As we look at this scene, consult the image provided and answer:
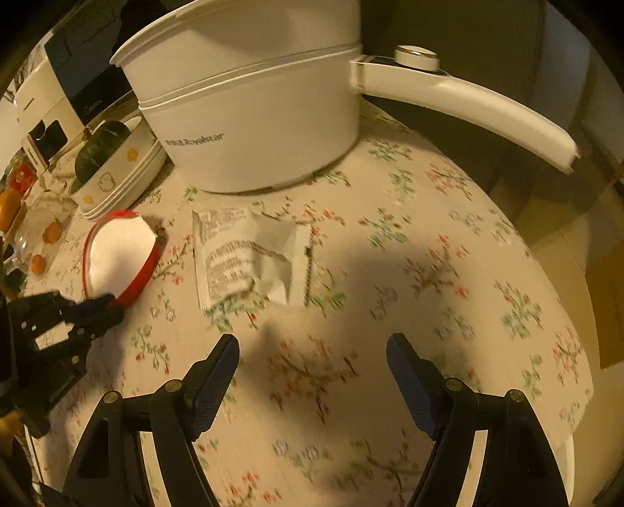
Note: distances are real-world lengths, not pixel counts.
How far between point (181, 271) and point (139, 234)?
0.075m

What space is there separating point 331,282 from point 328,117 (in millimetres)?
130

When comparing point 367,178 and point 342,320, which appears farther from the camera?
point 367,178

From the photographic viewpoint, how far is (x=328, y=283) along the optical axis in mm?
161

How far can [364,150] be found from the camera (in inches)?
8.89

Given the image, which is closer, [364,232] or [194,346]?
[194,346]

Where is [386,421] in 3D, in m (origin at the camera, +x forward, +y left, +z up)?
(0.115, -0.042, -0.085)

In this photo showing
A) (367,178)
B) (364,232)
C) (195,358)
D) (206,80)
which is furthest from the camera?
(367,178)

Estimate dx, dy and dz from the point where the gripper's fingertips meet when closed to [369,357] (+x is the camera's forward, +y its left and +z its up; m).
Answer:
(0.006, -0.032, -0.014)

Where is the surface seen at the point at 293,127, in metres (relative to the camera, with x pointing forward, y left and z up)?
(0.155, 0.015, 0.108)

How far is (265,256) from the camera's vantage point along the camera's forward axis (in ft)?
0.504

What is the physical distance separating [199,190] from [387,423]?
0.265 m

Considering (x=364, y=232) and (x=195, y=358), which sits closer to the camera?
(x=195, y=358)

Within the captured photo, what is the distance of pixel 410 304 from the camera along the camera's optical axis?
0.147m

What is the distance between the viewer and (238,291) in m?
0.151

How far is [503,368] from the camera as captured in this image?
11.4 centimetres

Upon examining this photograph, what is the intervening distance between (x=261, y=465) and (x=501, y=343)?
0.573 ft

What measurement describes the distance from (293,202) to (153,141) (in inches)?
8.46

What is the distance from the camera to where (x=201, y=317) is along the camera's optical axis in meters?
0.159

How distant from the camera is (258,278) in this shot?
14.6 cm

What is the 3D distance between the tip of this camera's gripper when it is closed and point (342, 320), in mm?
26

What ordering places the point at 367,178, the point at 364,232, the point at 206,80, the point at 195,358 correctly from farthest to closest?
1. the point at 367,178
2. the point at 364,232
3. the point at 195,358
4. the point at 206,80

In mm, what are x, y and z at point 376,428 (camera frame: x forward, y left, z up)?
(113, -36, -89)

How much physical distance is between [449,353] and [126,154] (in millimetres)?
356

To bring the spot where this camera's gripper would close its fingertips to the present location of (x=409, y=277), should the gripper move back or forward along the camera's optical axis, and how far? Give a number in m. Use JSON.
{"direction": "forward", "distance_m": 0.027}

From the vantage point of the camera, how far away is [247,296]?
0.535 ft

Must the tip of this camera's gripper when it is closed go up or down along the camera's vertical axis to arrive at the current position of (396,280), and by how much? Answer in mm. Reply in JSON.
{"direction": "up", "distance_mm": 31}
